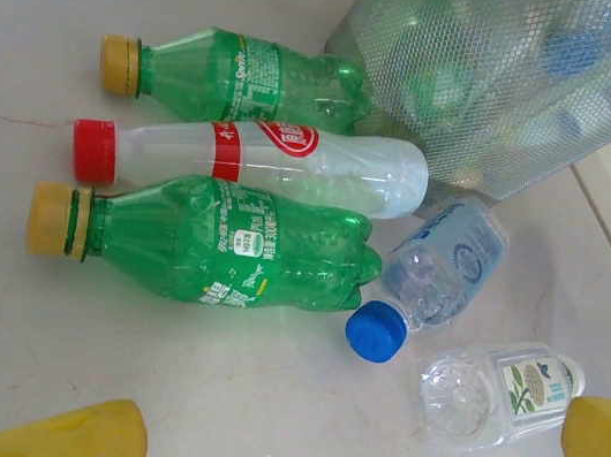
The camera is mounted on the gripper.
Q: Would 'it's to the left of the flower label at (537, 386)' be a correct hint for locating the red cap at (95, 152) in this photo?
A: Yes.
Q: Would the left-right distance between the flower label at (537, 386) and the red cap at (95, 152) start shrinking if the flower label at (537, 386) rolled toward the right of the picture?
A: No.
